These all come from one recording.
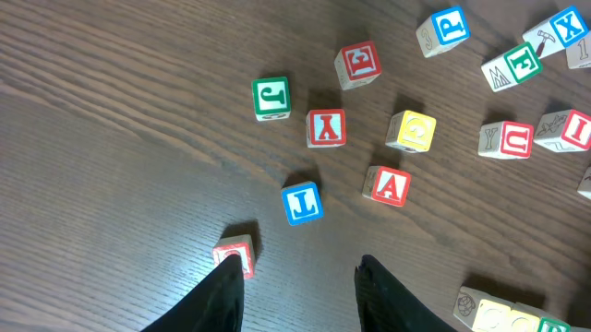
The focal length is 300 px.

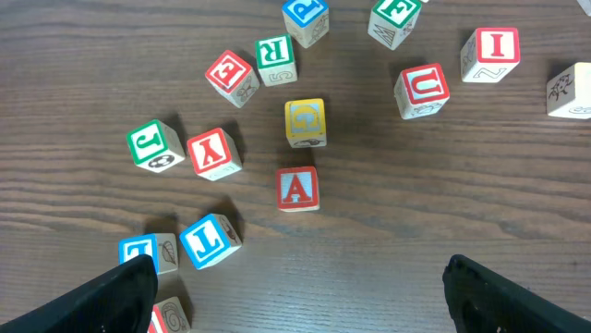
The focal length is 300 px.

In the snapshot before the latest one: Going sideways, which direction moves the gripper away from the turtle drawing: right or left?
Left.

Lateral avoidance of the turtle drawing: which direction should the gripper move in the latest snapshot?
Left.

